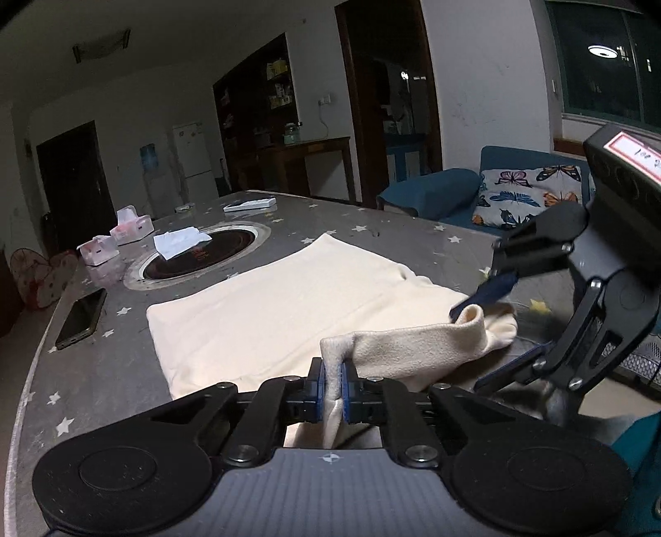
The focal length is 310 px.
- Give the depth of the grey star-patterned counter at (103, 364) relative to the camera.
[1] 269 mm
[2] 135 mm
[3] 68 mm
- [1]
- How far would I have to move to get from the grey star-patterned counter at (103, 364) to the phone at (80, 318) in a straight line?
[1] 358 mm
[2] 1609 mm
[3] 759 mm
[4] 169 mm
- [4]
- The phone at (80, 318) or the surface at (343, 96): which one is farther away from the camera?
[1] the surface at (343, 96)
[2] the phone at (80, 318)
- [1]
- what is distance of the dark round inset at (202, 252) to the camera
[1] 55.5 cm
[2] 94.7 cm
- [1]
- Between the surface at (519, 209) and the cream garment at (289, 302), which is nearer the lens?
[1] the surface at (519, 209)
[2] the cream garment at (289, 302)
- [2]
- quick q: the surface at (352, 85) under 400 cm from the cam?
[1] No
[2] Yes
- [2]
